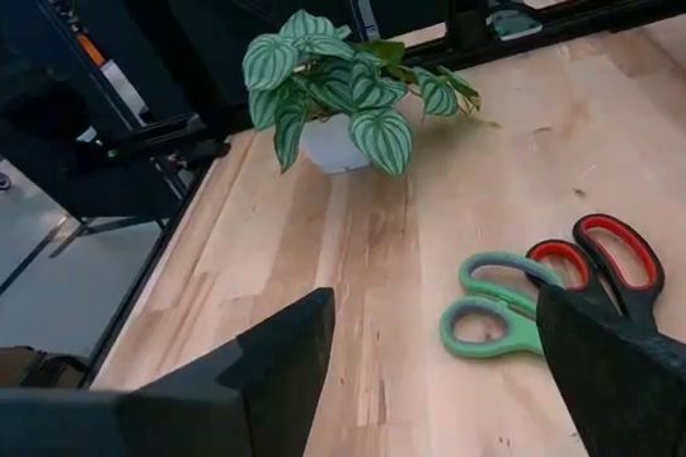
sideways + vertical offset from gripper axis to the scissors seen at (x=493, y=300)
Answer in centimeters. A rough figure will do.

To line the gripper up with the scissors seen at (x=493, y=300) in its own frame, it should move 5 cm right and 8 cm down.

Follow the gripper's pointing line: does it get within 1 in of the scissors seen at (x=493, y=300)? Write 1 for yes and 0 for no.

0

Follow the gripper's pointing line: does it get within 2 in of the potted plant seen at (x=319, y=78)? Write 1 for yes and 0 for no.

0

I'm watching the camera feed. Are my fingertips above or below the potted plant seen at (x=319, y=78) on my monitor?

The fingertips appear below the potted plant seen at (x=319, y=78) in the picture.

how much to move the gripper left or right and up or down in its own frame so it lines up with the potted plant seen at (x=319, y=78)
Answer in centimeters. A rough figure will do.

It's 8 cm left and 6 cm up in the gripper's frame.

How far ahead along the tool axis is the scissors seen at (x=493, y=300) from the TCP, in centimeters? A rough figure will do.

13 cm ahead.

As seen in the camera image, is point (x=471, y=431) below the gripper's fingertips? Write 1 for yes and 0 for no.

1.

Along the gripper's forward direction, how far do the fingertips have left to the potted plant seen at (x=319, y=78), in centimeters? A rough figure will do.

About 28 cm along the axis.

